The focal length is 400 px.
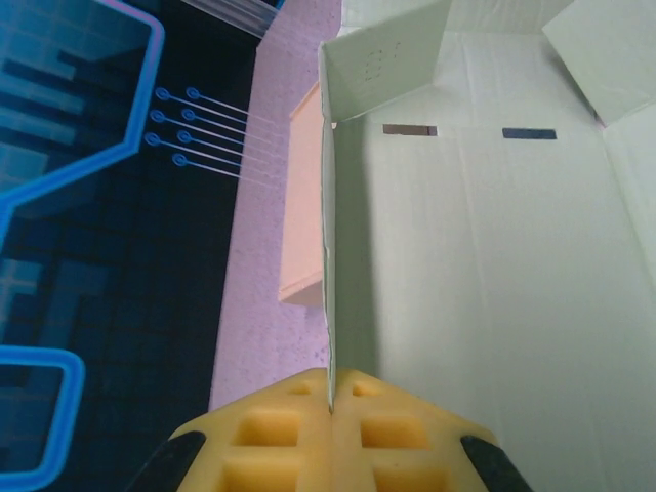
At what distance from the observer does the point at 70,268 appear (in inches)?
17.57

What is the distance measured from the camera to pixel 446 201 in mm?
141

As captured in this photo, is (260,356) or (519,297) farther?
(260,356)

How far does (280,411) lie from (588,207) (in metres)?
0.13

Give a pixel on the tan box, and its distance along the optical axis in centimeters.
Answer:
(304, 205), 26.4 centimeters

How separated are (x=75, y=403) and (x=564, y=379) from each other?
0.47 meters

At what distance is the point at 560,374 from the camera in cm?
11.9

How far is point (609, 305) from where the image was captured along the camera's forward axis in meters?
0.13

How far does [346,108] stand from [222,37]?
58.9 centimetres

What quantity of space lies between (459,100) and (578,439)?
0.393 feet

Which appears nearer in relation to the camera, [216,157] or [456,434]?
[456,434]

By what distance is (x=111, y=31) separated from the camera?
53.8 cm

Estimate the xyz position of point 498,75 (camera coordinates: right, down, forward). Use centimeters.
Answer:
(6.7, -6.7, 15.6)

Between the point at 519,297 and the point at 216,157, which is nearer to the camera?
the point at 519,297

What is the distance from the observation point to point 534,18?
0.16 meters

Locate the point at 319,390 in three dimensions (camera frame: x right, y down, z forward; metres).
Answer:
(-0.002, 0.029, 0.079)

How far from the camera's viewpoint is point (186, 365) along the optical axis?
1.578 ft

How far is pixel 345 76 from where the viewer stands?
0.13 metres
